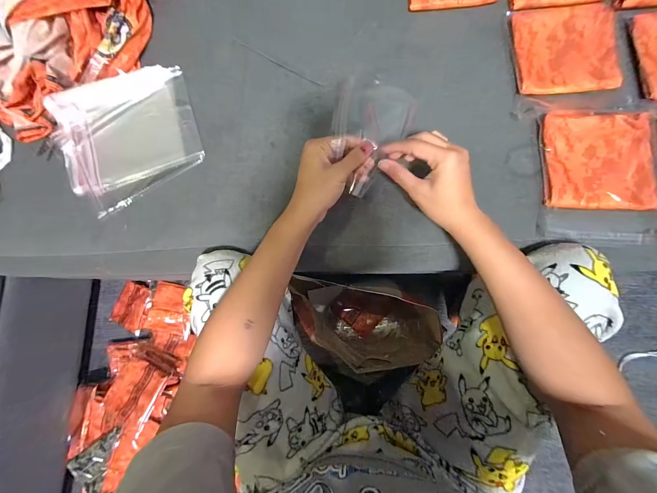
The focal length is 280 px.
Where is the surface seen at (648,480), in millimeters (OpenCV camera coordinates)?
(222, 162, 197)

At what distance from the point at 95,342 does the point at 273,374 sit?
0.751 m

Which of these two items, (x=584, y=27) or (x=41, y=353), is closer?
(x=584, y=27)

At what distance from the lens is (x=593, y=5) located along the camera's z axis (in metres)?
0.382

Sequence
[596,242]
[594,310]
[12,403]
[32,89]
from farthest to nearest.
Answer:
[12,403]
[32,89]
[596,242]
[594,310]

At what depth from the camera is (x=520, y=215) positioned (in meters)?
0.366

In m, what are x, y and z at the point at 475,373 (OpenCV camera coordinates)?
(0.185, 0.159, 0.355)

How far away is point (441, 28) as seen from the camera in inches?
16.21

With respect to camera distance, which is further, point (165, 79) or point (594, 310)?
point (165, 79)

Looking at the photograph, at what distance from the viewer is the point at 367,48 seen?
413 mm

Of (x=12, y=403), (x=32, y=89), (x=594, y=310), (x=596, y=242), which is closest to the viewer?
(x=594, y=310)

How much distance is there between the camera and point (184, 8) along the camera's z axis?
1.518ft

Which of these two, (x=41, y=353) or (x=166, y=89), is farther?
(x=41, y=353)

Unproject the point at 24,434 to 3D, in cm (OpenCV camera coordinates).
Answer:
(-68.1, 42.2, 63.8)

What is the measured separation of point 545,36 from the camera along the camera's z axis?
1.271 ft

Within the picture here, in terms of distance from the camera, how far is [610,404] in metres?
0.244

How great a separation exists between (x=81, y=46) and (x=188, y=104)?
0.552ft

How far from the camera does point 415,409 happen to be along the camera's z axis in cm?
41.1

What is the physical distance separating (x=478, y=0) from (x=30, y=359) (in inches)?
43.49

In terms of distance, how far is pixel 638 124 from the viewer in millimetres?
350

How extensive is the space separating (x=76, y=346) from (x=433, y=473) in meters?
0.883

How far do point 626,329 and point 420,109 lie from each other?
779mm

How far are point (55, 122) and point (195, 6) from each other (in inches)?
11.29
